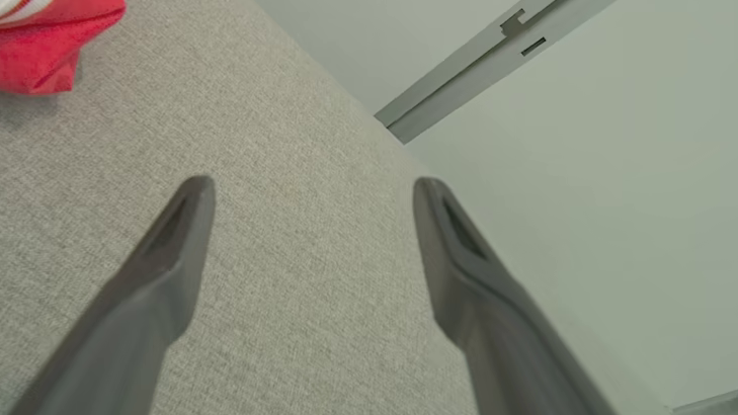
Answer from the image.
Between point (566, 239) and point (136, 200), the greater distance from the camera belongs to point (566, 239).
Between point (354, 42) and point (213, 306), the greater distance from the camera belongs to point (354, 42).
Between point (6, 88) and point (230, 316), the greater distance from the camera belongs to point (230, 316).
